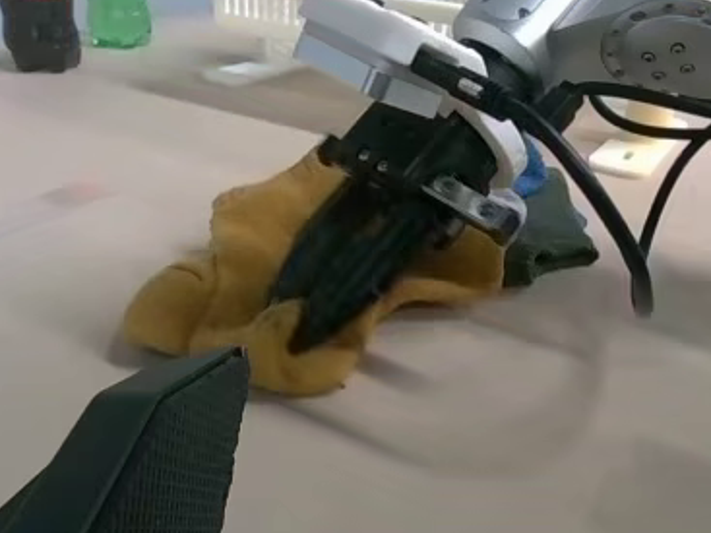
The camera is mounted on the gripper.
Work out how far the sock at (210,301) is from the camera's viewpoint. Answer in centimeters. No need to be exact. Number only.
32
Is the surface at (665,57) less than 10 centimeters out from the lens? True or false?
false
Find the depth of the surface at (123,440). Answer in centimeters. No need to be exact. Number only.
7
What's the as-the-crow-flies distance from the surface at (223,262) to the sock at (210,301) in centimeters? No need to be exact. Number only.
2
